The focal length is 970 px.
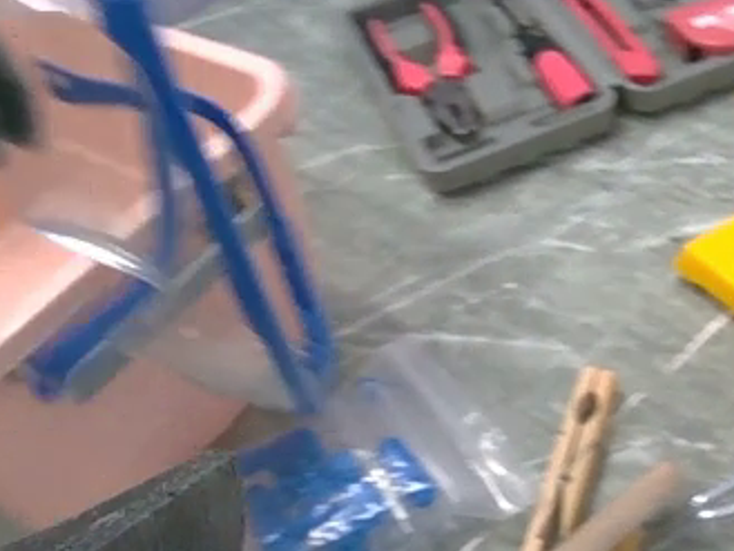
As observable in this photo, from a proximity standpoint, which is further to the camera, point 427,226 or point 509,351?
point 427,226

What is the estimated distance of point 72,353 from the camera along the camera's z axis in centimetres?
37.4

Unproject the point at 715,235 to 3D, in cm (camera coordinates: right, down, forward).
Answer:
(17.3, -2.1, 46.5)

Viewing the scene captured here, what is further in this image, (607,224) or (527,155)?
(527,155)

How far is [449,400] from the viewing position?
17.39 inches

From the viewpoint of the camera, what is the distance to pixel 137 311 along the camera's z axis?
37.0 cm

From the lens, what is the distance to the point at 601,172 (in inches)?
21.59

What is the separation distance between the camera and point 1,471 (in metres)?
0.38

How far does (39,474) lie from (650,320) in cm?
27.8

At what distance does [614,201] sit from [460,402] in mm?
162

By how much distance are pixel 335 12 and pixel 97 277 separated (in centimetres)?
42.5

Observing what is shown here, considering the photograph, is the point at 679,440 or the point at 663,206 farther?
the point at 663,206

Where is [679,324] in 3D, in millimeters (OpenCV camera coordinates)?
(153, 23, 457)

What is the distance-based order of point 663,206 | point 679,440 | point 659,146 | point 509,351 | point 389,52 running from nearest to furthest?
point 679,440, point 509,351, point 663,206, point 659,146, point 389,52

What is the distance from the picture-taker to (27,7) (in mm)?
532

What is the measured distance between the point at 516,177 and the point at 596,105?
0.06 metres

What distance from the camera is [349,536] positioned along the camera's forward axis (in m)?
0.39

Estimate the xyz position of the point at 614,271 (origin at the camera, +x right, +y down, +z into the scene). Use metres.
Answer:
(0.129, -0.003, 0.492)

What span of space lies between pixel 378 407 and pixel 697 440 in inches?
5.66

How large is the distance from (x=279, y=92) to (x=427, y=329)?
0.487 feet

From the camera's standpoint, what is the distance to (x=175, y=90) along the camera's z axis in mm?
195

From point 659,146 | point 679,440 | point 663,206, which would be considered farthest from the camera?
point 659,146

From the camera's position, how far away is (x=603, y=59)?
58.6 cm
